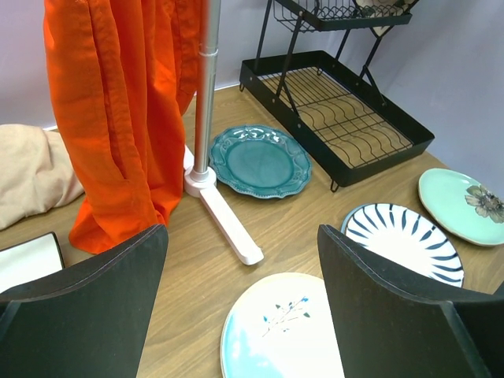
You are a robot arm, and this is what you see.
The side of the gripper that the orange garment at x=121, y=55 is on is the left.
The orange garment at x=121, y=55 lies ahead of the gripper tips, along the gripper axis, by 13.4 centimetres.
